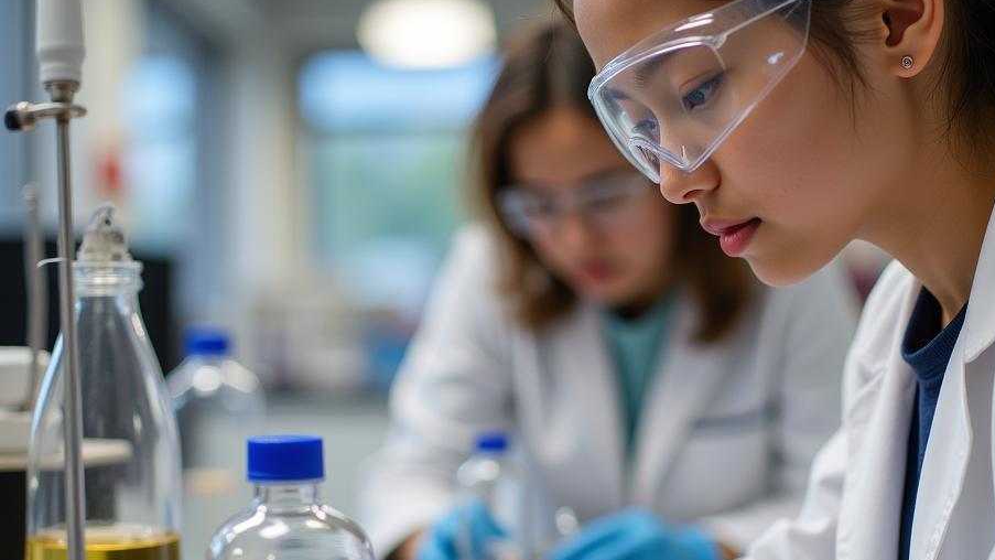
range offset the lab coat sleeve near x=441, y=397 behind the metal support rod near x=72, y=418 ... 100 cm
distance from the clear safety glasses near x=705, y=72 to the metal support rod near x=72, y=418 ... 35 cm
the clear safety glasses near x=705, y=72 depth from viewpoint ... 96 cm
